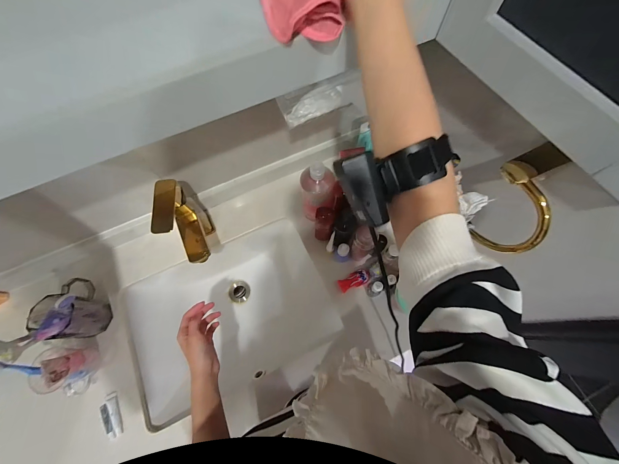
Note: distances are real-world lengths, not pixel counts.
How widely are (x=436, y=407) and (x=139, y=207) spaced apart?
62.2 centimetres

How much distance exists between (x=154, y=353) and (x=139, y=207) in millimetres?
343

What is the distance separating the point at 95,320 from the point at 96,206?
0.241m

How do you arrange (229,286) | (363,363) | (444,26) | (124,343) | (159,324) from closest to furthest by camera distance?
(363,363) → (444,26) → (124,343) → (159,324) → (229,286)

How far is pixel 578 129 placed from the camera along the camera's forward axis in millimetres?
266

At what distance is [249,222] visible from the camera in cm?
66.7

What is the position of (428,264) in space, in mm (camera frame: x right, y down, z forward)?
(93, 26, 206)

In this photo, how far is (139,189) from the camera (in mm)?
541

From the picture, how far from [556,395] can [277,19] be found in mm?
376

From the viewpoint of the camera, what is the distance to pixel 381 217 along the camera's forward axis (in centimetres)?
24.4

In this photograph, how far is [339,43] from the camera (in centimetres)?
29.8

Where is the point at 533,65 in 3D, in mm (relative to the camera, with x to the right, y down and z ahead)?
(232, -173, 274)

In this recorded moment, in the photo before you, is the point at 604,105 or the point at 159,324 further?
the point at 159,324

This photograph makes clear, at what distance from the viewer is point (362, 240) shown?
0.496m

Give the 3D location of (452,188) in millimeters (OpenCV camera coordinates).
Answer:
(126, -38, 232)

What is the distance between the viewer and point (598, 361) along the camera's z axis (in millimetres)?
508

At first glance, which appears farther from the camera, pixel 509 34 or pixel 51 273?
pixel 51 273

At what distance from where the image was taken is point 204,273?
726 mm

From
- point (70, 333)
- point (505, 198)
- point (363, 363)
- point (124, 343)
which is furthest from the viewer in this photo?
point (124, 343)

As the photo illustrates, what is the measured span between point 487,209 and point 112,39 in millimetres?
589

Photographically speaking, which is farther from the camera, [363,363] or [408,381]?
[363,363]

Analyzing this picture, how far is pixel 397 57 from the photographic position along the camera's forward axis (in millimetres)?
226

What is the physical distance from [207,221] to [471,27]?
1.898 ft
